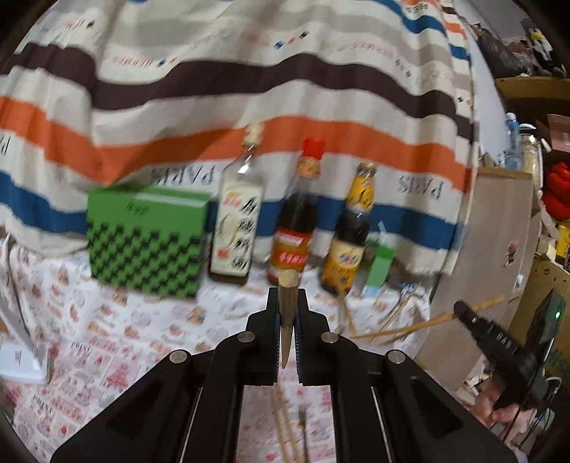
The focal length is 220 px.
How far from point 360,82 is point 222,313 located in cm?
46.6

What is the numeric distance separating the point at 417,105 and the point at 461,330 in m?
0.52

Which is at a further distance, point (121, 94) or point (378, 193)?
point (378, 193)

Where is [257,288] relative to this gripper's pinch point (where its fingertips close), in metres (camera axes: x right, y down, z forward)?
(-0.044, 0.050, 0.225)

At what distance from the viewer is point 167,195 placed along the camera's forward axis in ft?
1.11

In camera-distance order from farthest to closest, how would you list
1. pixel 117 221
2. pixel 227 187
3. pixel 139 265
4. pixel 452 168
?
pixel 452 168 → pixel 227 187 → pixel 139 265 → pixel 117 221

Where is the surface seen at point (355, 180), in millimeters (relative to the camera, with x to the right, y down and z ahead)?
(126, -101, 362)

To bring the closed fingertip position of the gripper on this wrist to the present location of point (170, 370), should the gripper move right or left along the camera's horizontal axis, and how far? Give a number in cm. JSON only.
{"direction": "left", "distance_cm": 3.8}

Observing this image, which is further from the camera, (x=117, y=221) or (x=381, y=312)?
(x=381, y=312)

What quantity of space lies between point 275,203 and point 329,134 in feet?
0.53

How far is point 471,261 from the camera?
353 millimetres

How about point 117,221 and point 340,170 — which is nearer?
point 117,221

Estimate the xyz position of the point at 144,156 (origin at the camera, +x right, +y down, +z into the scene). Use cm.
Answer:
(-22.4, -13.0, 28.2)

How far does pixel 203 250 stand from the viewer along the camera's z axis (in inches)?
12.89

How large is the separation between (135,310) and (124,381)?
0.413 ft

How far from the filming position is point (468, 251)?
0.36 metres

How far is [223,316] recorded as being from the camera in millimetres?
323

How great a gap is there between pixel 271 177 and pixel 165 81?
23.6 cm

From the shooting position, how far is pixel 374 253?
0.40 meters

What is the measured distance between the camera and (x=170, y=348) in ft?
1.03

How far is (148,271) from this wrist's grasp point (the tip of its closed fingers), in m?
0.22

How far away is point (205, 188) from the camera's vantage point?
1.228ft

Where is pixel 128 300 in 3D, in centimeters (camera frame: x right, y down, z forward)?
(-24.4, 9.9, 27.1)

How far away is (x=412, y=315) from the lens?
444mm

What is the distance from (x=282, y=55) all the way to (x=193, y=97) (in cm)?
18.9

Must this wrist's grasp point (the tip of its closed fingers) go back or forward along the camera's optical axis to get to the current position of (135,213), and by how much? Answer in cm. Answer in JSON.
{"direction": "forward", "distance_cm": 9.4}

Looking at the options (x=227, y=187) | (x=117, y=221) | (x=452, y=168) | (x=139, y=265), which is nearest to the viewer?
(x=117, y=221)
